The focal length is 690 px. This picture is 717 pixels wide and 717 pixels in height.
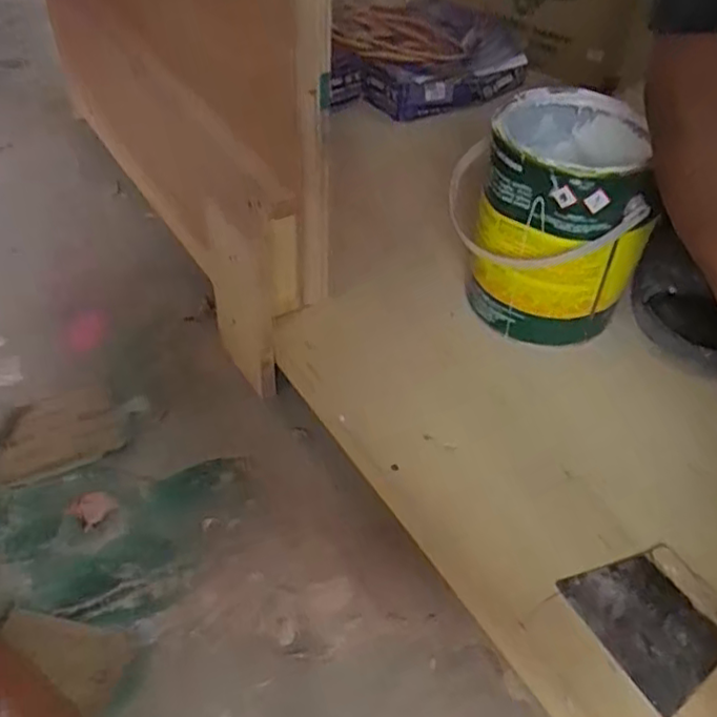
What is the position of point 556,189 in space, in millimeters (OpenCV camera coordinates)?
(170, -145, 593)

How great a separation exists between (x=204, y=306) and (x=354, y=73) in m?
0.423

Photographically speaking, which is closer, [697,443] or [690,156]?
[690,156]

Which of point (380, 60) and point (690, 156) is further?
point (380, 60)

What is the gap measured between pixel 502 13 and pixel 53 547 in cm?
101.7

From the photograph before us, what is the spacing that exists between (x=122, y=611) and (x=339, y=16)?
998 millimetres

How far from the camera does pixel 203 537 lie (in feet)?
2.189

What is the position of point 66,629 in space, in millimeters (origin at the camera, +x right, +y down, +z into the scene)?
(-254, 236, 602)

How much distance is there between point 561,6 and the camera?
3.436 feet

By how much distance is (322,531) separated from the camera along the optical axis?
0.682 metres

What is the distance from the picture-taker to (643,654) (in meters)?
0.501

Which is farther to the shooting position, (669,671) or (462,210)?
(462,210)

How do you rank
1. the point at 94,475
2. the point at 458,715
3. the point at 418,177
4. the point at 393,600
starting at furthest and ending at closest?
the point at 418,177, the point at 94,475, the point at 393,600, the point at 458,715

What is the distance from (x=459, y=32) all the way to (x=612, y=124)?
56.1 cm

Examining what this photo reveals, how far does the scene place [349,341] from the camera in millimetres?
714

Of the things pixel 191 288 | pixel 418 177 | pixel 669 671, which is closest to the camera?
pixel 669 671

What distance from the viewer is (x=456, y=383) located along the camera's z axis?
672 millimetres

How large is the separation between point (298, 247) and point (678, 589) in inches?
18.35

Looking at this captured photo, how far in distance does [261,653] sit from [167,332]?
17.91 inches

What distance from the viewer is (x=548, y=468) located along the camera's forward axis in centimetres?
61.2

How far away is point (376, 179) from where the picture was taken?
48.24 inches

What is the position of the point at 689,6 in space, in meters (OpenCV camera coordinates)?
(0.250, -0.266, 0.521)

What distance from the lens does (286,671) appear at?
58.6cm
